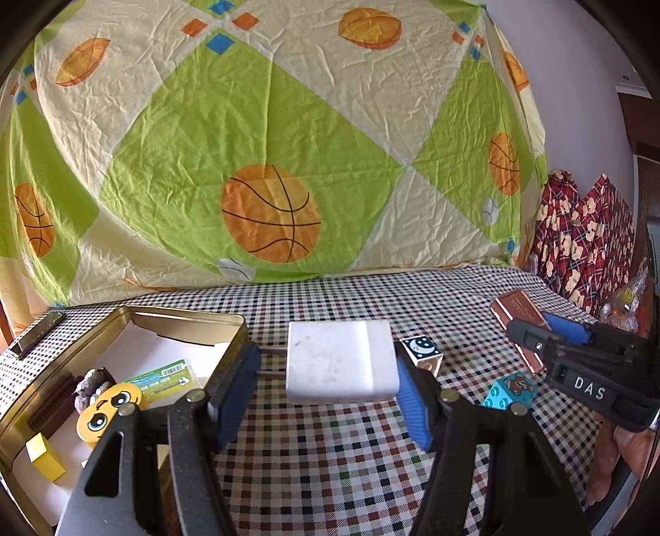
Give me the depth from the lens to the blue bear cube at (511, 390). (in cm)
Approximately 15.6 centimetres.
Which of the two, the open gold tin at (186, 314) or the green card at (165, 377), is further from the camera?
The farther one is the open gold tin.
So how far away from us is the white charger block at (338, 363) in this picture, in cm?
The camera is 10.0 centimetres from the white charger block at (338, 363).
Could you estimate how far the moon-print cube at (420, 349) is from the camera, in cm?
Somewhere near 22.6 centimetres.
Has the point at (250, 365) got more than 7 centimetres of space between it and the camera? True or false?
true
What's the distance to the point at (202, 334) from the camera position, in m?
Around 0.262 metres.
